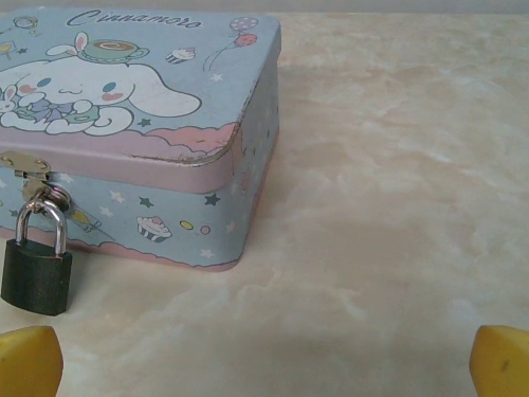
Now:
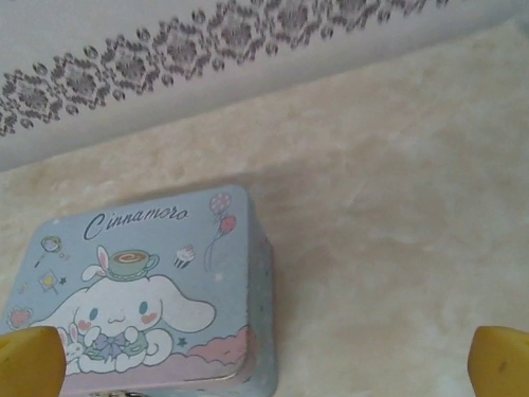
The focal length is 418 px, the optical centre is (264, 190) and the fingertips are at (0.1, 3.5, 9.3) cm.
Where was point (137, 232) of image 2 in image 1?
[132, 29]
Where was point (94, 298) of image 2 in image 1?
[53, 70]
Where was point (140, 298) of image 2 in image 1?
[109, 78]
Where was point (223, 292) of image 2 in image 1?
[217, 90]
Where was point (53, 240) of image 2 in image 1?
[29, 20]
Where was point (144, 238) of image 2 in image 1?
[138, 35]
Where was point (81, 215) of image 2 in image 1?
[74, 7]
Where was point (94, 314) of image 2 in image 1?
[45, 83]
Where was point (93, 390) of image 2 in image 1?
[9, 144]
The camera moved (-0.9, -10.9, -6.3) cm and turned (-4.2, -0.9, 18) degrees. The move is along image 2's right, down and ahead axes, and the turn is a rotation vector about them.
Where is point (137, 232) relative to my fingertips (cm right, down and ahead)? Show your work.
Match in image 1: (132, 29)
Lens distortion: small
Without the rotation = (132, 29) rotated by (4.2, 0.9, -18) degrees = (87, 44)
Shift in y = 44 - 232 = -188 px
Pixels from centre = 44 - 190 = -146 px
Depth = (focal length * move down - pixels from centre * move ahead) / shift = (418 * (-10.9) - (-146) * (-6.3)) / (-188) = (-4556.2 - 919.8) / (-188) = -5476 / (-188) = 29.1 cm
Right of the camera = (x - centre x) * depth / focal length = (137 - 264) * 29.1 / 418 = -8.8 cm
Down from the camera = (y - centre y) * depth / focal length = (232 - 190) * 29.1 / 418 = 2.9 cm
From the fingertips = (right, down, depth) - fingertips = (-8.8, 2.9, 29.1) - (0.1, 3.5, 9.3) = (-8.9, -0.6, 19.8) cm
Would the fingertips close on that exact spot? no
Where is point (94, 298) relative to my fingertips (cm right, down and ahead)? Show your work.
Match in image 1: (53, 70)
Lens distortion: small
Without the rotation = (53, 70) rotated by (4.2, 0.9, -18) degrees = (26, 109)
Shift in y = 109 - 298 = -189 px
Pixels from centre = 109 - 190 = -81 px
Depth = (focal length * move down - pixels from centre * move ahead) / shift = (418 * (-10.9) - (-81) * (-6.3)) / (-189) = (-4556.2 - 510.3) / (-189) = -5066.5 / (-189) = 26.8 cm
Right of the camera = (x - centre x) * depth / focal length = (94 - 264) * 26.8 / 418 = -10.9 cm
Down from the camera = (y - centre y) * depth / focal length = (298 - 190) * 26.8 / 418 = 6.9 cm
From the fingertips = (right, down, depth) - fingertips = (-10.9, 6.9, 26.8) - (0.1, 3.5, 9.3) = (-11.0, 3.4, 17.5) cm
Would the fingertips close on that exact spot? no
